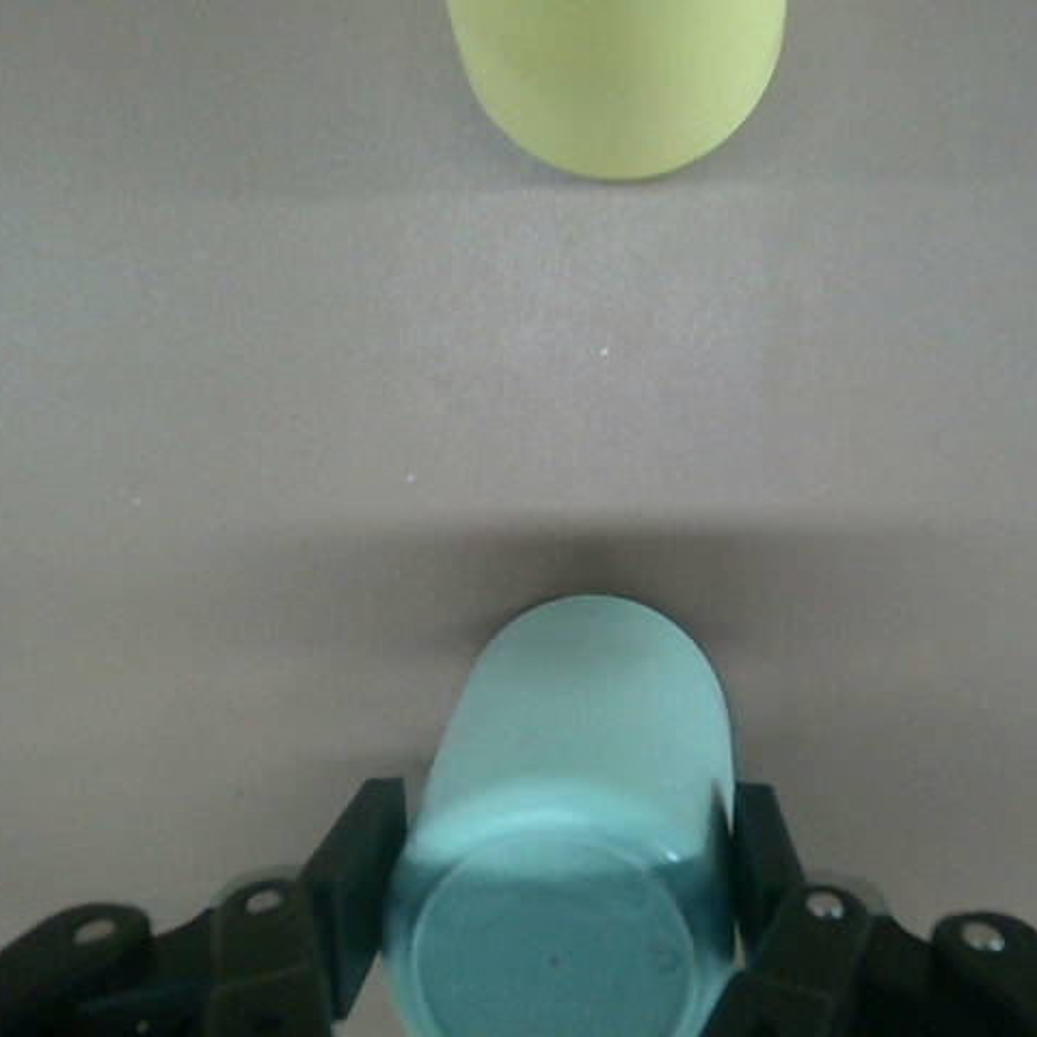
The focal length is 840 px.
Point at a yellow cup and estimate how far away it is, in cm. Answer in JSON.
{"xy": [608, 87], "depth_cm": 15.7}
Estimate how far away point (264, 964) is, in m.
0.101
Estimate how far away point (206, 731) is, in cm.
21.2
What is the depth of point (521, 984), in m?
0.128
